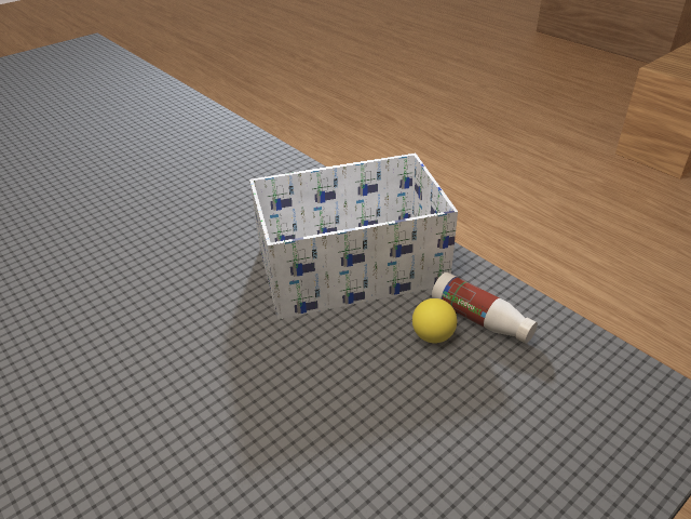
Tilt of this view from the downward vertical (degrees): 51 deg
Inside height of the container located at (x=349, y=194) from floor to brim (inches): 4.8 inches
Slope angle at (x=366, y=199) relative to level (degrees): 90 deg
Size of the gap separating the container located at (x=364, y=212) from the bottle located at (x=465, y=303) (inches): 0.4 inches
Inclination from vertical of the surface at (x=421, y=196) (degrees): 0 deg
